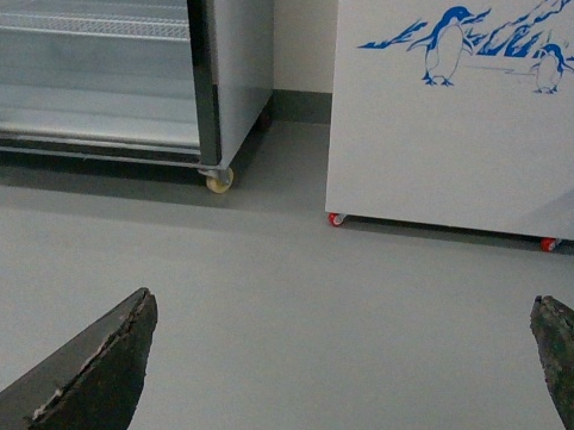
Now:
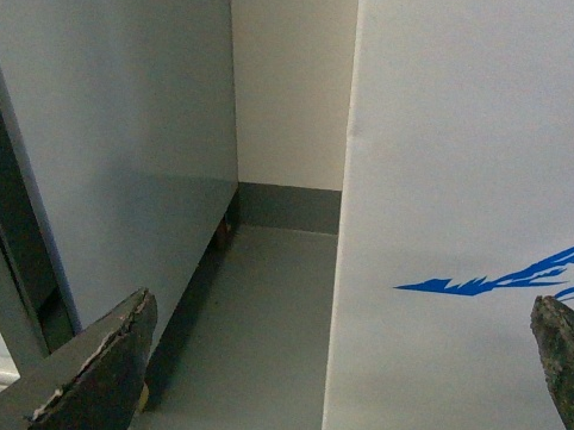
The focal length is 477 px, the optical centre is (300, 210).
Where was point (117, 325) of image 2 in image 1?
on the gripper
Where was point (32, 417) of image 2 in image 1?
on the gripper
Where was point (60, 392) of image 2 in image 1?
on the gripper
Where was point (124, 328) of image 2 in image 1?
on the gripper
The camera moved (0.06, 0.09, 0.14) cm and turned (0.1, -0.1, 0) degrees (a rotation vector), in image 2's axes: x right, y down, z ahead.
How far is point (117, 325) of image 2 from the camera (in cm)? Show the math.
In image 1: it moves with the camera, so can't triangulate
Estimated depth ≈ 8.3 cm
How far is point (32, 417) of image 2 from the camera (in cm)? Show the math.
In image 1: it moves with the camera, so can't triangulate
Estimated depth ≈ 6.3 cm
